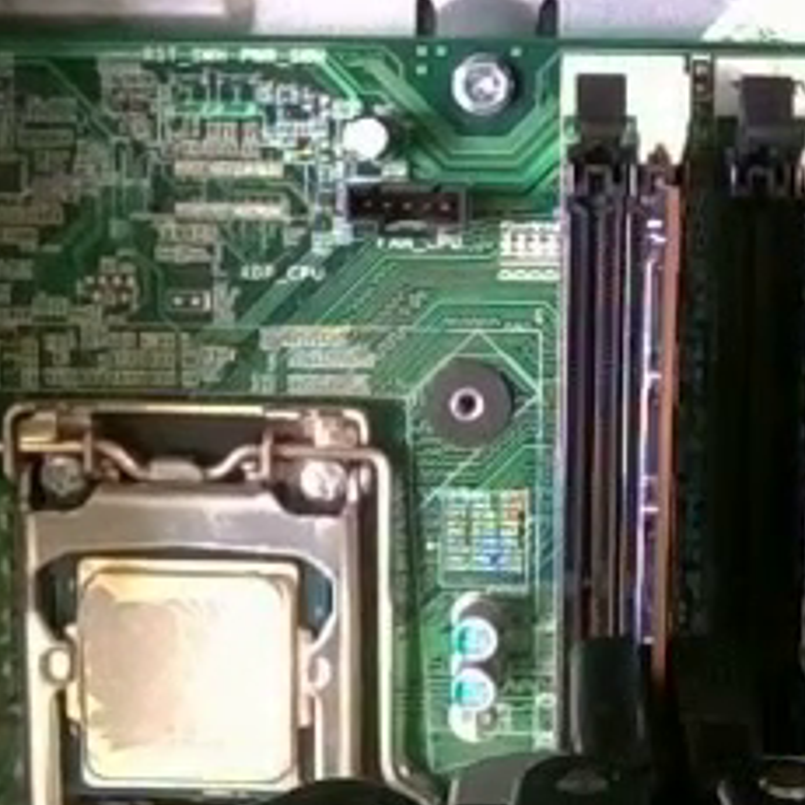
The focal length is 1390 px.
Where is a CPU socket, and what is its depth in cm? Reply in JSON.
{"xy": [201, 544], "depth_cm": 18.9}
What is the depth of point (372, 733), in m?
0.192
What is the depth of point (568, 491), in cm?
16.5
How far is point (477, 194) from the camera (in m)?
0.189
